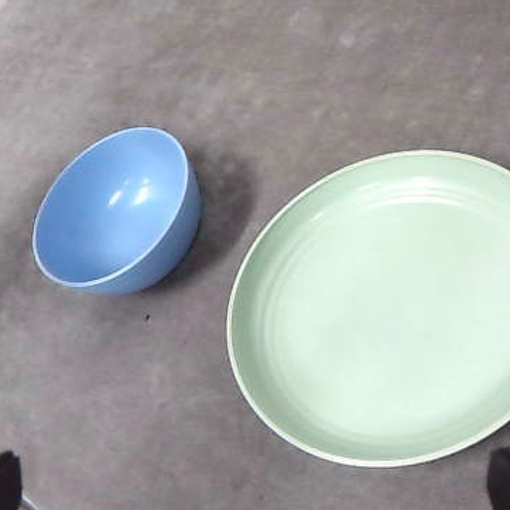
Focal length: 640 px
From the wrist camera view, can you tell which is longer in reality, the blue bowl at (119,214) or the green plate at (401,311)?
the green plate
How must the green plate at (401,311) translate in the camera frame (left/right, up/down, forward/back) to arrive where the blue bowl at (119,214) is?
left: 19.7 centimetres, up: 8.0 centimetres, forward: 13.7 centimetres
